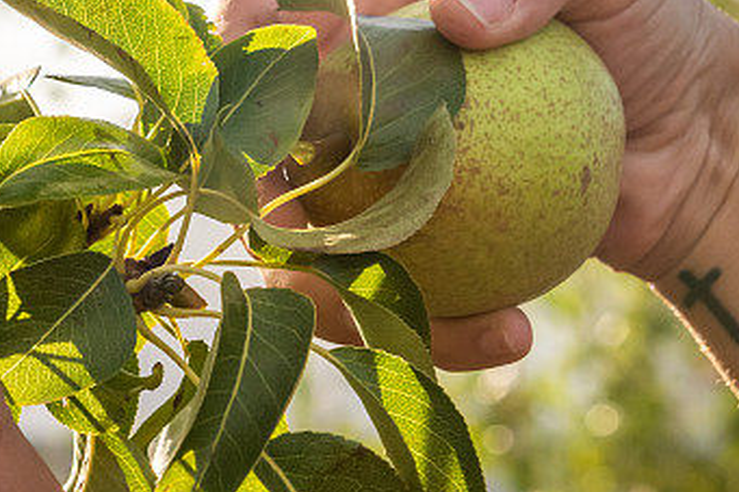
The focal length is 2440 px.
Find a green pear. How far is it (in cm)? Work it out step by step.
Pixel: (499, 174)
Edge pixels: (391, 248), (616, 87)
Apparent span = √((616 − 391)² + (248 − 87)²) = 277 px
True span ≈ 6.6 cm
Distance from the camera = focal length × true span / apparent span = 2440 × 6.6 / 277 = 58.1 cm
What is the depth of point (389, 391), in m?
0.50
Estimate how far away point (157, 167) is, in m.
0.49
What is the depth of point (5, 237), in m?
0.50
